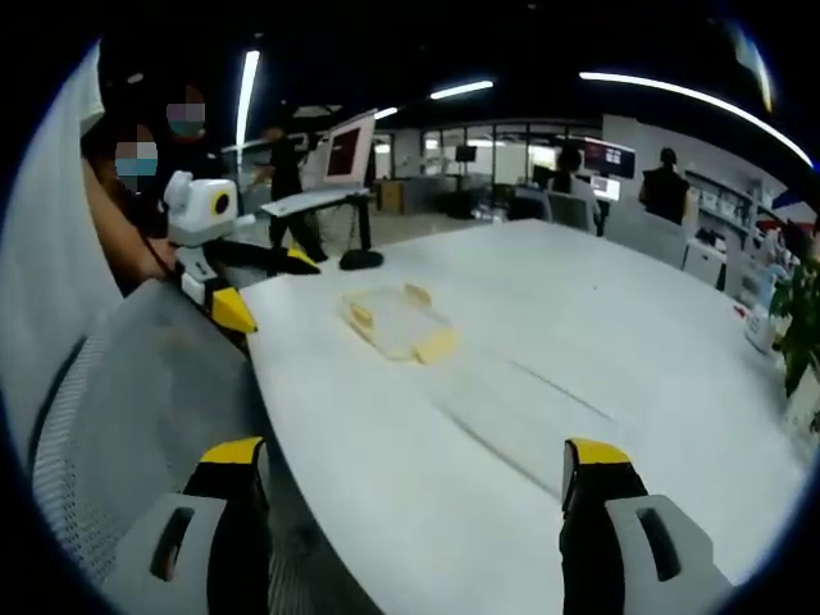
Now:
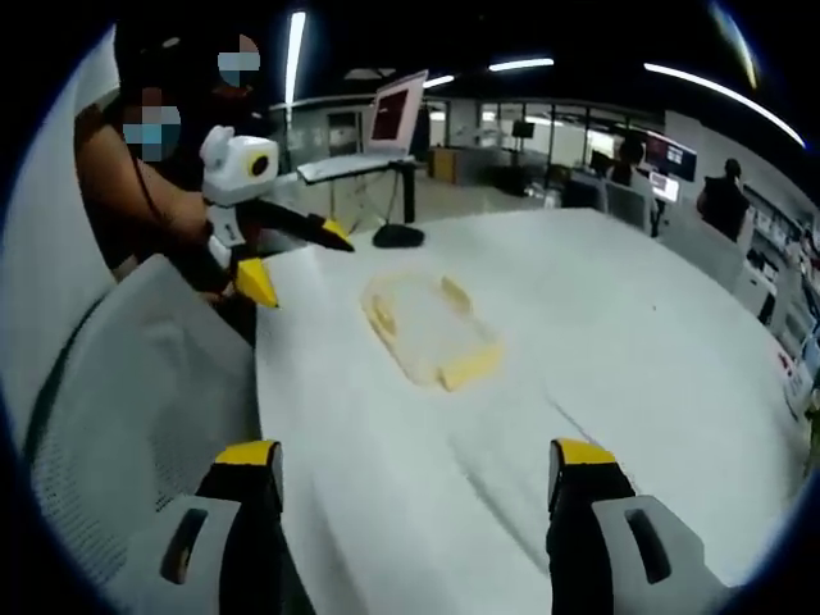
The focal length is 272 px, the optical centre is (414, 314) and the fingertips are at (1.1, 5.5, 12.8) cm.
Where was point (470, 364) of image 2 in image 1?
[438, 343]
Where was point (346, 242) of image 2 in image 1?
[315, 268]
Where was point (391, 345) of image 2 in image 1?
[368, 336]
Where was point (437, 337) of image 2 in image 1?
[408, 328]
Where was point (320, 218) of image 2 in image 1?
[284, 248]
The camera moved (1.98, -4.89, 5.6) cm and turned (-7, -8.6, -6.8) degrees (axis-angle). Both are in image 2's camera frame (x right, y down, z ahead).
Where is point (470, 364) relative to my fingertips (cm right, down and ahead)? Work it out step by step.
Match in image 1: (438, 343)
Lens distortion: small
Without the rotation = (438, 343) rotated by (7, 8.6, 6.8) degrees = (478, 315)
Parallax in y = 315 - 364 = -49 px
Pixels from centre = 315 - 314 = 1 px
Depth = (focal length * move down - pixels from centre * move ahead) / parallax = (272 * (-4.89) - 1 * 5.6) / (-49) = (-1330.08 - 5.6) / (-49) = -1335.68 / (-49) = 27.3 cm
Right of the camera: about 5.8 cm
Down from the camera: about 5.2 cm
From the fingertips = (right, down, depth) - fingertips = (5.8, 5.2, 27.3) - (1.1, 5.5, 12.8) = (4.7, -0.3, 14.5) cm
If I closed now, would that point be between the fingertips? no
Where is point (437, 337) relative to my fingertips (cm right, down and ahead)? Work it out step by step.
Match in image 1: (408, 328)
Lens distortion: small
Without the rotation = (408, 328) rotated by (7, 8.6, 6.8) degrees = (449, 296)
Parallax in y = 296 - 337 = -41 px
Pixels from centre = 296 - 314 = -18 px
Depth = (focal length * move down - pixels from centre * move ahead) / parallax = (272 * (-4.89) - (-18) * 5.6) / (-41) = (-1330.08 - (-100.8)) / (-41) = -1229.28 / (-41) = 30.0 cm
Right of the camera = (x - centre x) * depth / focal length = (437 - 414) * 30.0 / 272 = 2.5 cm
Down from the camera = (y - centre y) * depth / focal length = (337 - 314) * 30.0 / 272 = 2.5 cm
From the fingertips = (right, down, depth) - fingertips = (2.5, 2.5, 30.0) - (1.1, 5.5, 12.8) = (1.4, -3.0, 17.2) cm
If I closed now, would that point be between the fingertips? no
